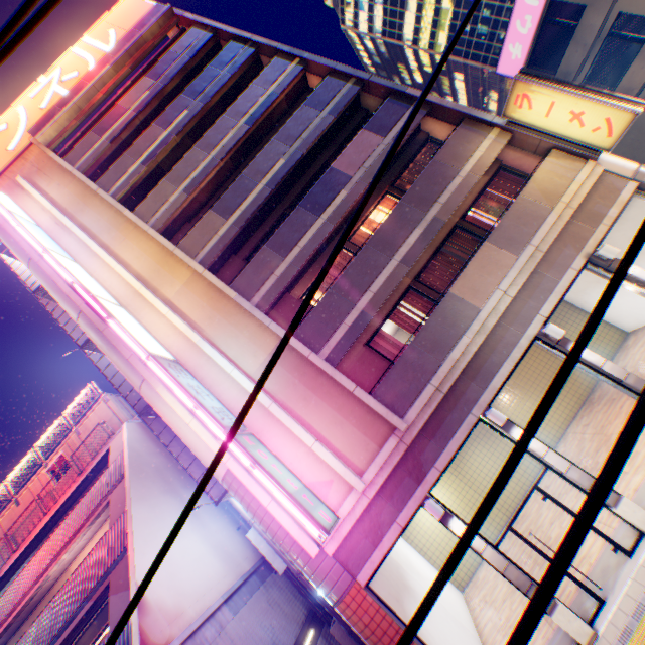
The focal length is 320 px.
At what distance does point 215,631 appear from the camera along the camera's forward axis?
10.0 m

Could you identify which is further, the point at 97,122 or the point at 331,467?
the point at 97,122

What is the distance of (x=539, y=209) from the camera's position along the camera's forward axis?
10047 millimetres

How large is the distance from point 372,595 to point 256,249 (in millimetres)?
12165

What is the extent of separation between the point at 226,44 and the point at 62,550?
83.5ft

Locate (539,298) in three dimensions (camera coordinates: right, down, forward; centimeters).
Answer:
(636, -69, 944)

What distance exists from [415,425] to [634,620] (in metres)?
5.47

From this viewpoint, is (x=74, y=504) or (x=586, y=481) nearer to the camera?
(x=586, y=481)

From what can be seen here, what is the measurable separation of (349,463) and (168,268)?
32.3ft

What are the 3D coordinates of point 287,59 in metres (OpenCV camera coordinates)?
(-1.59, -12.01, 14.75)

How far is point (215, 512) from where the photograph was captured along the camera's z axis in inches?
602

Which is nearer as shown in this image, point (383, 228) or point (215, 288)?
point (383, 228)

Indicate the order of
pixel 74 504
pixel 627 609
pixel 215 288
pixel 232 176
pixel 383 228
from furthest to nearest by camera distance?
pixel 74 504 > pixel 232 176 > pixel 215 288 > pixel 383 228 > pixel 627 609

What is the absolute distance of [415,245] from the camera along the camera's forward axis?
10570 mm

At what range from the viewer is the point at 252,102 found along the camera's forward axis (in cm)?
1438

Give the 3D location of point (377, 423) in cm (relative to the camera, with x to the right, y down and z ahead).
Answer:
(158, 292, 930)

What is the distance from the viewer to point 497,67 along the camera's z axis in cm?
1900

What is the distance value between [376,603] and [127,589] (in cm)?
769

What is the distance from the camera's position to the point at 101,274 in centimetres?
1339

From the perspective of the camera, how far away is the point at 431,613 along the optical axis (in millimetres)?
9688

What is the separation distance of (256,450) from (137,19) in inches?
984

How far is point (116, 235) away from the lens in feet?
45.6

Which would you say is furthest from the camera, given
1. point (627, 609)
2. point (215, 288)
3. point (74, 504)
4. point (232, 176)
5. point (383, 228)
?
point (74, 504)
